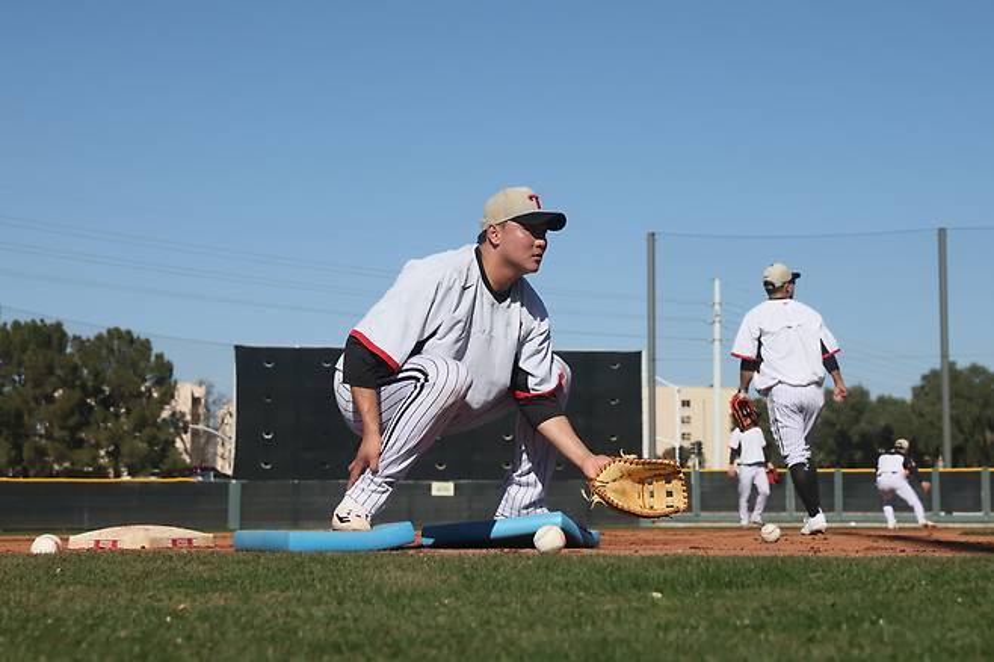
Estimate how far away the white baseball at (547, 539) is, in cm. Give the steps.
Edge pixels: (532, 539), (566, 539)
Real span ≈ 16.1 cm
Span in the image = 566 - 532 = 34 px
Focal length ≈ 1360 px
Distance = focal length * real span / span in the image = 1360 * 16.1 / 34 = 644.0 cm
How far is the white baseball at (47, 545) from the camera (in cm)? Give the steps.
Edge pixels: (30, 545), (61, 543)
Real span ≈ 16.6 cm
Span in the image = sqrt((61 - 30)^2 + (545 - 543)^2) = 31 px
Distance = focal length * real span / span in the image = 1360 * 16.6 / 31 = 728.3 cm
